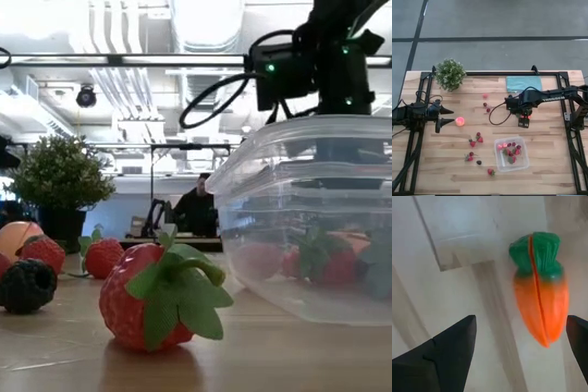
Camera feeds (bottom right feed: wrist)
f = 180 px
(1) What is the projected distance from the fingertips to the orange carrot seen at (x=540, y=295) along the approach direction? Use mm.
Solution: Still 19 mm.
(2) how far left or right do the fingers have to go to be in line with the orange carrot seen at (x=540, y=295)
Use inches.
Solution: Approximately 0.4 in right.
